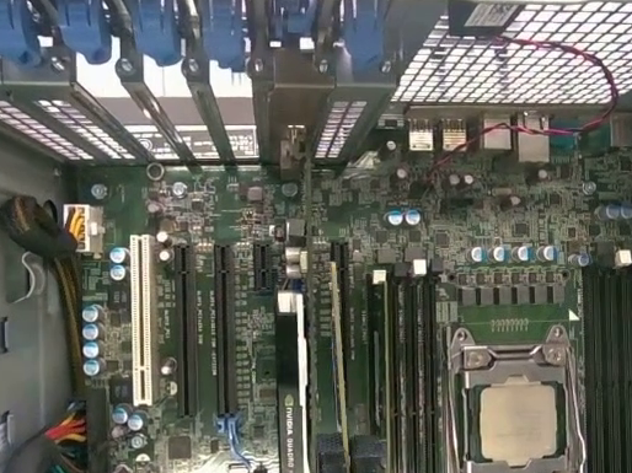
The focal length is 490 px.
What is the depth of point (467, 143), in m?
0.255
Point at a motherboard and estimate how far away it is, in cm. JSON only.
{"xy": [231, 214], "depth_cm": 26.1}
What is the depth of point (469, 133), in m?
0.255
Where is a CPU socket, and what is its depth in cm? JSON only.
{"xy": [517, 417], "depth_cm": 26.4}
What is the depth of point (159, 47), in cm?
14.1
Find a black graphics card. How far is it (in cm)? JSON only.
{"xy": [289, 398], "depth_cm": 19.3}
